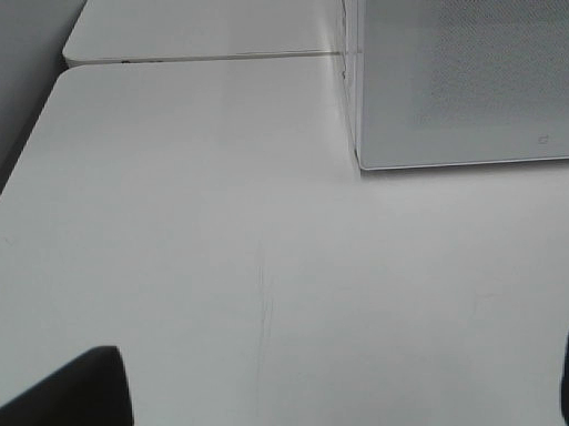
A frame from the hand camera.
> Which way should the end effector shift to line up with the microwave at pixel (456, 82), left or right? Tell me briefly.
The microwave? right.
> How far must I push the gripper forward so the fingertips line up with the microwave? Tell me briefly.
About 373 mm, forward only.
> in gripper-cam coordinates, is the microwave an up move or a down move? Tell me briefly.
The gripper should go up.
